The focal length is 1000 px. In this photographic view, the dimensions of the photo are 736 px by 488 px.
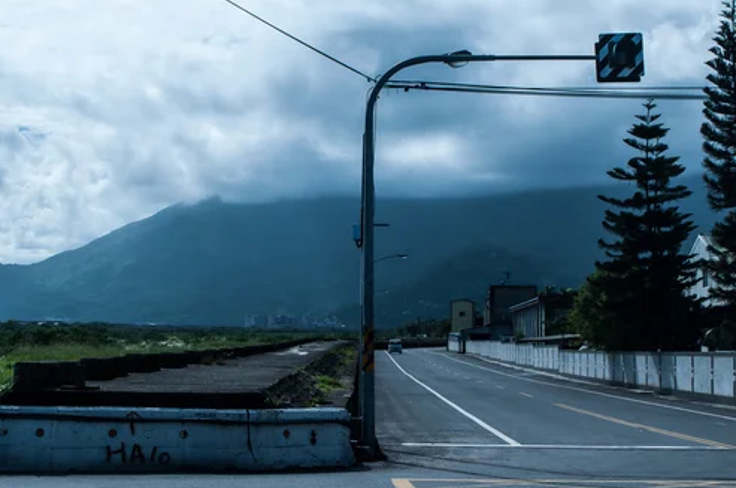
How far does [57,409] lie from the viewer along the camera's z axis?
12.8 m

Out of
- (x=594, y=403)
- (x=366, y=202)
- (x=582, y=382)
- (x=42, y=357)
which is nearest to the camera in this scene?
(x=366, y=202)

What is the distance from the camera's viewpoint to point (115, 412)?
1291cm

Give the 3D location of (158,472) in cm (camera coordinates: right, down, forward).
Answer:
(-270, 295, 1285)

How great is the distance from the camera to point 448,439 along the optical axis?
62.6ft

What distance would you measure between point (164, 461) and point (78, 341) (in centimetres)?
3671

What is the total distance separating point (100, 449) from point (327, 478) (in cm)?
297

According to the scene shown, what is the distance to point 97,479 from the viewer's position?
12.0 m

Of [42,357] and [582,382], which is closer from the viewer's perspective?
[42,357]

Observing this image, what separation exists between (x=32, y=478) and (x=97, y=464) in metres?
1.00

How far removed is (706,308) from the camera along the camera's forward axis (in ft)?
214

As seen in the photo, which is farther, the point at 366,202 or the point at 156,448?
the point at 366,202

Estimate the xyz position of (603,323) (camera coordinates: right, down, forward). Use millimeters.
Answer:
(15154, 5083, 64686)

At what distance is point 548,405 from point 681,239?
37.6m

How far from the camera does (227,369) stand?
30362 millimetres

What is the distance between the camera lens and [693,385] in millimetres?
36997

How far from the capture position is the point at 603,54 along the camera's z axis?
15663 millimetres

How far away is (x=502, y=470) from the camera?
550 inches

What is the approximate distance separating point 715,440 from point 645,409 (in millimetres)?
10713

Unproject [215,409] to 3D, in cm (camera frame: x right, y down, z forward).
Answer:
(-208, 226, 1360)

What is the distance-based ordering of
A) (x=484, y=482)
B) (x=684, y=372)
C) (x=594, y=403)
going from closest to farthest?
(x=484, y=482)
(x=594, y=403)
(x=684, y=372)

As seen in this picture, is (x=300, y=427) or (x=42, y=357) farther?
(x=42, y=357)

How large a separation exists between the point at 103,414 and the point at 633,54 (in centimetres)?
951
